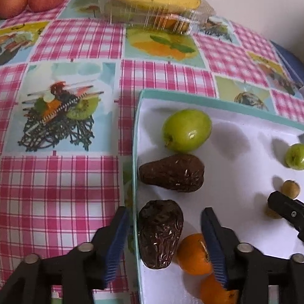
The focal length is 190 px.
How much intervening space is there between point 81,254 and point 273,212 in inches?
8.39

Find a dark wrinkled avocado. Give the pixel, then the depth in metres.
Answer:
(160,237), 0.127 metres

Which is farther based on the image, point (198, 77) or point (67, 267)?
point (198, 77)

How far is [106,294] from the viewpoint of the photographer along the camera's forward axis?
126mm

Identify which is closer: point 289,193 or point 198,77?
point 289,193

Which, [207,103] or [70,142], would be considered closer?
[70,142]

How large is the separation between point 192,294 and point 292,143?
0.267 metres

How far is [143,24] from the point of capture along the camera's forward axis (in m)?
0.257

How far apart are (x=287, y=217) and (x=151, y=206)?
124 millimetres

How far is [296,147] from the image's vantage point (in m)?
0.204

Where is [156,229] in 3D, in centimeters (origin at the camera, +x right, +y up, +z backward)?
(0.3, -5.6, -12.8)

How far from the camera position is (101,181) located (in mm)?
165

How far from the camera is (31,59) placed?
19.2 centimetres

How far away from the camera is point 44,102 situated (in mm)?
179

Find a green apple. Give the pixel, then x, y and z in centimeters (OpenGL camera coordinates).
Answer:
(187, 129), at (3.0, 1.9, -16.2)

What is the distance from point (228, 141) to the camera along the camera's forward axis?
210 mm

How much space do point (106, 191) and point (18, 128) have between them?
116 millimetres

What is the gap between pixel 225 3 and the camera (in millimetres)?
328

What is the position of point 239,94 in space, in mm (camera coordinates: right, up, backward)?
(125, 83, -244)

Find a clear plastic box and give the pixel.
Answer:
(157, 14)
